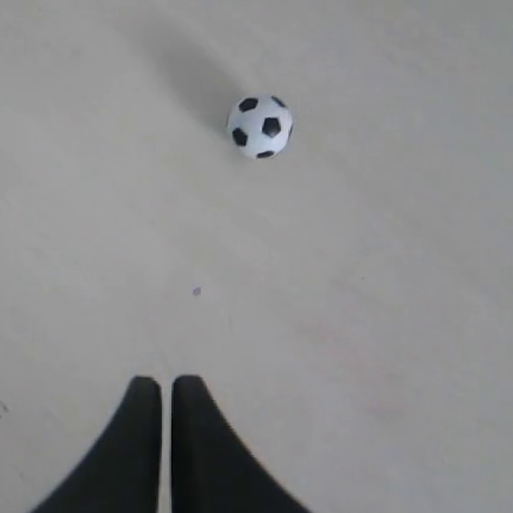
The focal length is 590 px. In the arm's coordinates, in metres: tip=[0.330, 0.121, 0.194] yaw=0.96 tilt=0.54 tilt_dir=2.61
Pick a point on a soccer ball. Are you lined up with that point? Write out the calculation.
Soccer ball: pixel (261, 122)
Going straight down, the gripper lands at: (179, 386)
Offset right in the picture ≈ 0.040 m
Offset up in the picture ≈ 0.138 m
Picture right, in the arm's axes = (cos(yaw), sin(yaw)) = (cos(0.96), sin(0.96)) = (0.574, 0.819)
Picture up, in the arm's axes = (-sin(yaw), cos(yaw)) = (-0.819, 0.574)
Move = offset right × picture right + offset up × picture up = 0.040 × (0.574, 0.819) + 0.138 × (-0.819, 0.574) = (-0.090, 0.112) m
Target = tip + move = (0.330, 0.121) + (-0.090, 0.112) = (0.240, 0.233) m
Length of the move = √((-0.090)² + 0.112²) = 0.144 m
Lined up (within 0.02 m)? 0.144 ≥ 0.02, so no
